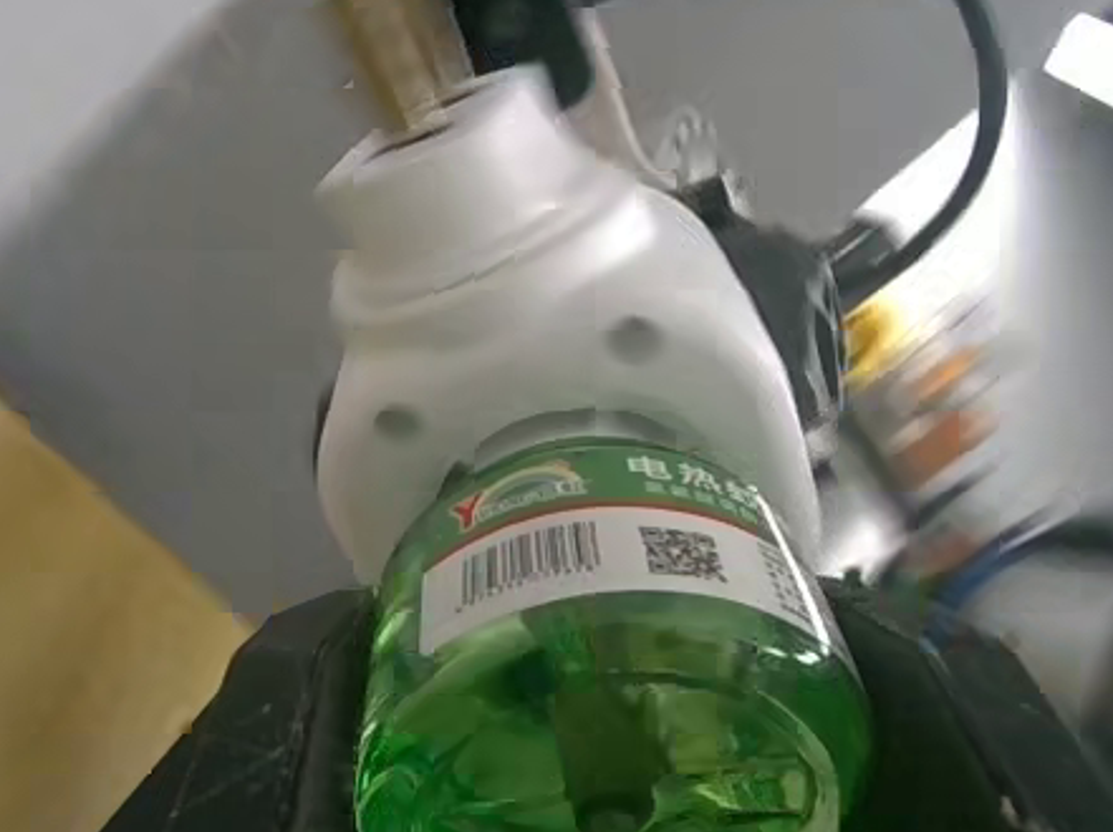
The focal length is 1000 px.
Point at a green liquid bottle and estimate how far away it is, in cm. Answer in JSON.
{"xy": [612, 752], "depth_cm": 7.2}
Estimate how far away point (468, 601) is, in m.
0.08
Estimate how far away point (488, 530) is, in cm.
8.3
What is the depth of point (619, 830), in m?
0.08
